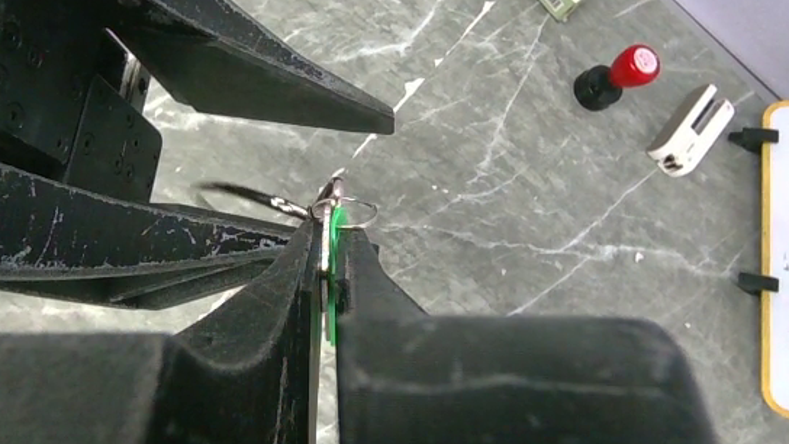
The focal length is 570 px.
The scene depth at the white stapler at (702, 118) is 21.6 inches.
The width across the white stapler at (702, 118) works out to 1.7 inches.
In camera coordinates, the whiteboard at (786, 158) has a depth of 21.6 inches.
